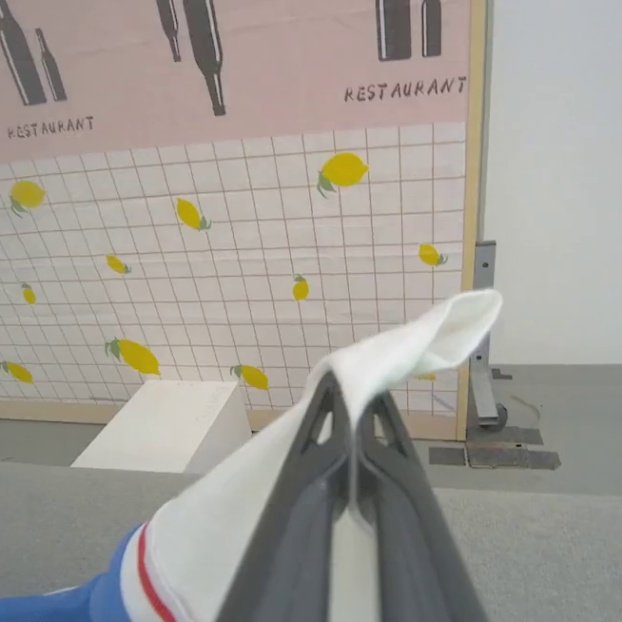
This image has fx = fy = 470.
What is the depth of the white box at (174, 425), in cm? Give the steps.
Physical size ~ 27.6 cm
Edges: (108, 424), (249, 428)
Size in the image = sqrt((249 - 108)**2 + (428 - 424)**2) = 141 px
Distance = focal length * physical size / size in the image = 470 * 27.6 / 141 = 92.0 cm
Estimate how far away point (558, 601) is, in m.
0.317
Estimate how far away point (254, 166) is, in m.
0.750
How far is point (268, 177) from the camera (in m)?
0.756
